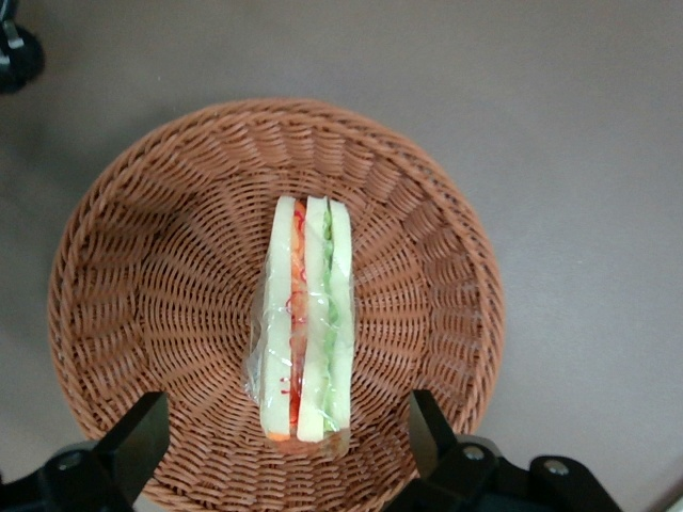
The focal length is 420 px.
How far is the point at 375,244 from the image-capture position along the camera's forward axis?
29.9 centimetres

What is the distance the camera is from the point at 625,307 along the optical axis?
324 mm

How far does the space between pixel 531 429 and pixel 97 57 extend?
1.425ft

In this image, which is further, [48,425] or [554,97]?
[48,425]

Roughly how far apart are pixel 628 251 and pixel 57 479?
1.203ft

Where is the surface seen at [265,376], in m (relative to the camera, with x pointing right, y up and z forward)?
(-0.040, -0.058, 0.208)

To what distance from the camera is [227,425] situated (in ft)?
1.028

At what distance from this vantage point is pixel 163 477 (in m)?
0.286

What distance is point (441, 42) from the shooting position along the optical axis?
0.295m

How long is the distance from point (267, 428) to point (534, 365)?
0.229 m

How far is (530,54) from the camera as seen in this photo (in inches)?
11.72

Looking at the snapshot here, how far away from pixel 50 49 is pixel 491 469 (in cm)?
36.7

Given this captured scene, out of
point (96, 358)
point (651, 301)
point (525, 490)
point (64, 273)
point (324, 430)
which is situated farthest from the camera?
point (651, 301)

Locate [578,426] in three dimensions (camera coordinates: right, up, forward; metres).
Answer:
(0.192, -0.135, 0.336)

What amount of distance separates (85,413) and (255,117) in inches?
8.60

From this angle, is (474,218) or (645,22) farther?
(645,22)

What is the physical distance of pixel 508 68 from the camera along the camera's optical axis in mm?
299

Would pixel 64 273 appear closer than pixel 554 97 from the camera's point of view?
Yes

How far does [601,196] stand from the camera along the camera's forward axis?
312 mm

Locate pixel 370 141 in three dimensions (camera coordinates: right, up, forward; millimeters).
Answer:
(16, 73, 251)

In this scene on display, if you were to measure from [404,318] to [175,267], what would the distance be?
0.565 feet

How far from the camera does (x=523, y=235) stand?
0.315m

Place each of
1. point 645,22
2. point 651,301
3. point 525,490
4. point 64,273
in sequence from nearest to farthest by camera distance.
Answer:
point 525,490 < point 64,273 < point 645,22 < point 651,301
